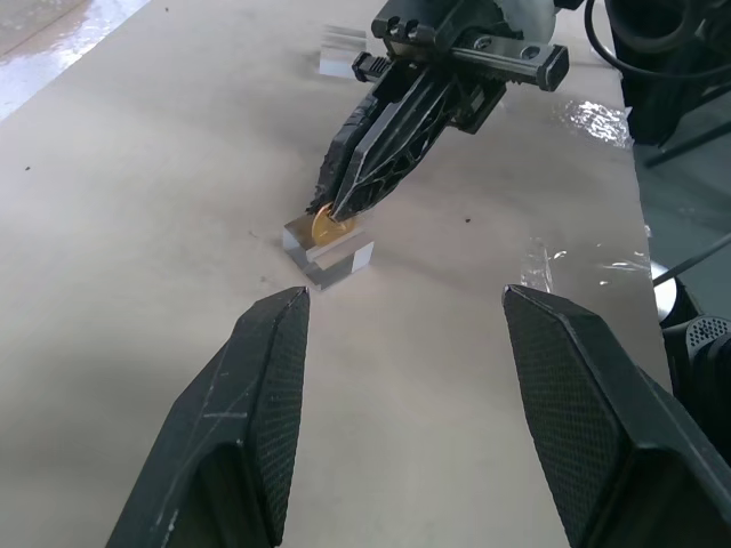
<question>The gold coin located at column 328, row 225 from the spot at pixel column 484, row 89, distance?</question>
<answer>8.5 cm</answer>
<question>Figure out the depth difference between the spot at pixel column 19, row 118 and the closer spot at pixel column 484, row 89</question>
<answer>3.6 cm</answer>
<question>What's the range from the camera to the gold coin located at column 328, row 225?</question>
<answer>19.2 cm</answer>
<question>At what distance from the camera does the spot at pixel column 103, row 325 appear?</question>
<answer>16.5 cm</answer>
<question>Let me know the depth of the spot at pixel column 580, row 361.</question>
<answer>6.8 cm</answer>
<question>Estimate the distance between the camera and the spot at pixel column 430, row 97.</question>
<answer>17.1 cm</answer>
